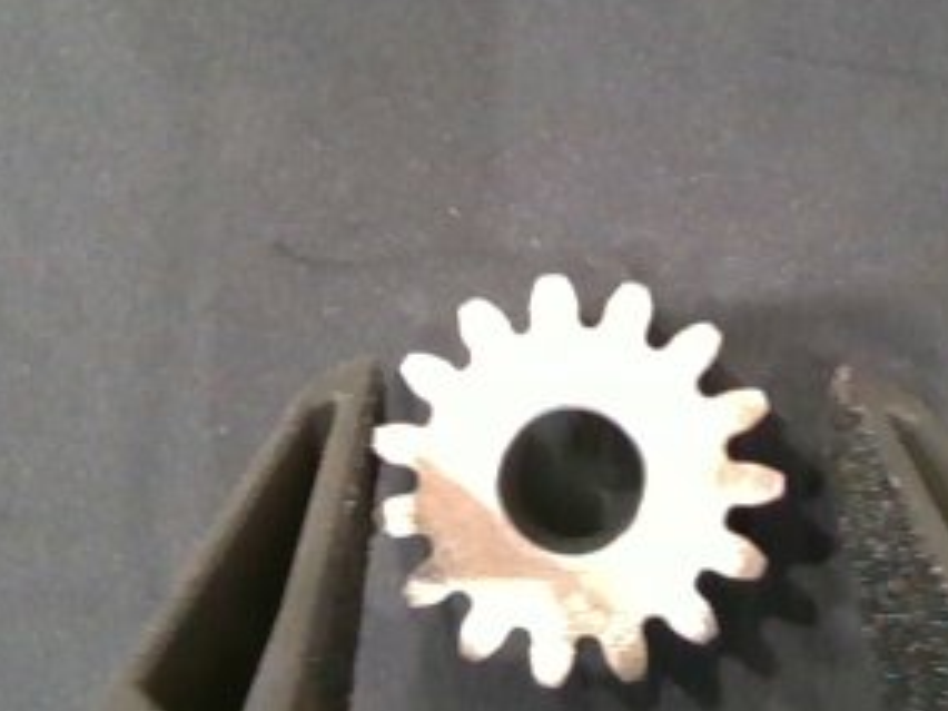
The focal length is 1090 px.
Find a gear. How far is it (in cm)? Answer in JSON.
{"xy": [585, 482], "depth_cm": 13.2}
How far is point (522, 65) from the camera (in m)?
0.13
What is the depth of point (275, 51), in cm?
13.7
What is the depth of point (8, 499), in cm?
14.1
